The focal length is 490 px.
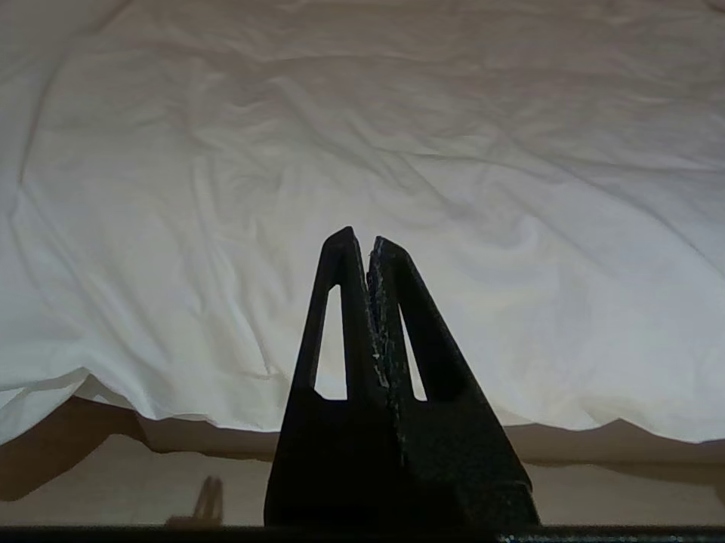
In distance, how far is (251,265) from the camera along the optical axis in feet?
1.495

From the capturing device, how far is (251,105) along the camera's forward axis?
54.8 centimetres

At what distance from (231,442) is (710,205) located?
73.1 centimetres

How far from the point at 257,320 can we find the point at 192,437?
1.473 ft

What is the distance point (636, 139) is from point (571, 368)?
10.54 inches

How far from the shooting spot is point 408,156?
1.644 ft

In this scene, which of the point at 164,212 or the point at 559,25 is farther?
the point at 559,25

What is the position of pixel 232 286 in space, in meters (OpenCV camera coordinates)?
(-0.124, 0.015, 0.457)

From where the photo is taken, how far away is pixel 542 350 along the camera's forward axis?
476 millimetres

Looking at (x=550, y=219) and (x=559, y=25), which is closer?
(x=550, y=219)

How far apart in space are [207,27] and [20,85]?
300 millimetres

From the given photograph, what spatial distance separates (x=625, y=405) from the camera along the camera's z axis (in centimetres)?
51.6

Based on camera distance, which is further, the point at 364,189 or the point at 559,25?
the point at 559,25

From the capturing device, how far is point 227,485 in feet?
2.631

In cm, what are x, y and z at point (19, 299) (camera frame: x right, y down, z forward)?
(-31.6, 2.6, 42.7)

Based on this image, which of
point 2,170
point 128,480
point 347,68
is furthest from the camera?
point 128,480

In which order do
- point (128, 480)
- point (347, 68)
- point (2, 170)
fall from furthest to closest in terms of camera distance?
point (128, 480) > point (347, 68) > point (2, 170)

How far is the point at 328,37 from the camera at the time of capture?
0.751 metres

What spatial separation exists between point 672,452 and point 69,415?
3.512 feet

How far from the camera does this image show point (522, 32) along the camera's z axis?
82.4 centimetres

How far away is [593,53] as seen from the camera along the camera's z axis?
774 mm

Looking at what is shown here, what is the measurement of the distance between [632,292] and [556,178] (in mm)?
128

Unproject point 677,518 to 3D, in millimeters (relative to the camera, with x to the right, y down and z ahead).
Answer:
(523, 411, 834)
